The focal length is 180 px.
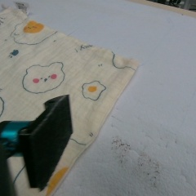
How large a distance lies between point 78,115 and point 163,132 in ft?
0.280

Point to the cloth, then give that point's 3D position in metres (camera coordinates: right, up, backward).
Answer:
(9, 82), at (-0.105, 0.019, -0.227)

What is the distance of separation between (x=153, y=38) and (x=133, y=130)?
0.167 m

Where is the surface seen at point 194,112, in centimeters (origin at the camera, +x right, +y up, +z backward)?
(10.2, -1.5, -17.5)

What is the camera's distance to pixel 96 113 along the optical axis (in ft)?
0.609

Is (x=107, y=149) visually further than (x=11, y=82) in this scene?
No

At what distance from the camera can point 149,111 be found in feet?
0.593

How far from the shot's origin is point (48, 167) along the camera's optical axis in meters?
0.076

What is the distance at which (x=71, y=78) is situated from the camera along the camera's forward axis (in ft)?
0.730

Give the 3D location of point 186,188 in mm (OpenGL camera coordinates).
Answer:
(69, -71, -131)

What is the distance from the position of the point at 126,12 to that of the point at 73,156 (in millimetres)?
285

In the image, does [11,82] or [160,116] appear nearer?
[160,116]

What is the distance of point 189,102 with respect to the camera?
184 millimetres

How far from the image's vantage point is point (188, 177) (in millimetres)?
135

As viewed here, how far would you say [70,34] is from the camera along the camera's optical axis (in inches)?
11.44

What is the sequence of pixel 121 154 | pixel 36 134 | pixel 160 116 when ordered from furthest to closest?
pixel 160 116
pixel 121 154
pixel 36 134

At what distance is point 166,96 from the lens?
192 millimetres

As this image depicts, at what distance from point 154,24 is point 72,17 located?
147mm
